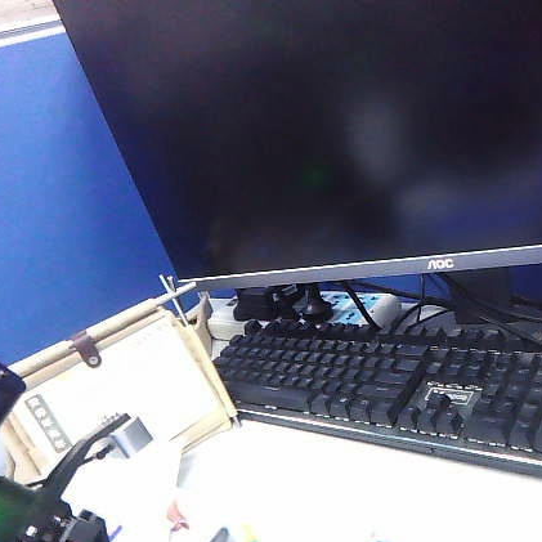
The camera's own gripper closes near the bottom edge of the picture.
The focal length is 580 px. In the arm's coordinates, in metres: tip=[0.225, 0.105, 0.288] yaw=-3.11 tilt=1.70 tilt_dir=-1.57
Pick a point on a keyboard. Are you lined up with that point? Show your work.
Keyboard: at (428, 393)
Where the gripper would land if lowered straight down: below the image
Error right in the image: about 0.009 m
Error up in the image: about 0.378 m
Image right, in the arm's axes = (cos(yaw), sin(yaw)) = (cos(-3.11), sin(-3.11)) = (-1.000, -0.032)
Image up, in the arm's axes = (-sin(yaw), cos(yaw)) = (0.032, -1.000)
Move = error right * image right + error up * image up = 0.009 * (-1.000, -0.032) + 0.378 * (0.032, -1.000) = (0.003, -0.378) m
New position = tip + move = (0.225, 0.105) + (0.003, -0.378) = (0.228, -0.273) m
Distance to move = sqrt(0.003^2 + (-0.378)^2) = 0.378 m
Lined up (within 0.02 m)? 0.378 >= 0.02, so no
